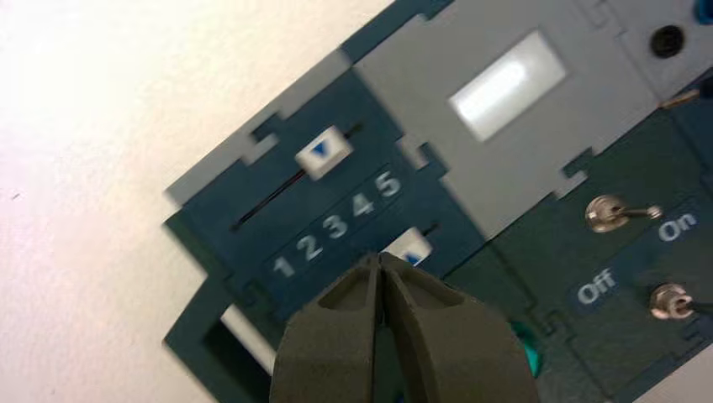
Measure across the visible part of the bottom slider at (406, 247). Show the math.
Physical span ≈ 1.4 cm
Edge pixels: (398, 238), (419, 263)
Span in pixels = √((419 − 398)² + (263 − 238)²) = 33 px
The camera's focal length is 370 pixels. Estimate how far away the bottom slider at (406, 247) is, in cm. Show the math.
Distance = focal length × physical span ÷ span in pixels = 370 × 1.4 ÷ 33 = 15.7 cm
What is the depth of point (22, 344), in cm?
25.3
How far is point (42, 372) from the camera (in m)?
0.26
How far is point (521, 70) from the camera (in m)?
0.16
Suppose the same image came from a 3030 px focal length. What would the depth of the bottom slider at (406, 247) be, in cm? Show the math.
Distance = focal length × physical span ÷ span in pixels = 3030 × 1.4 ÷ 33 = 128.5 cm
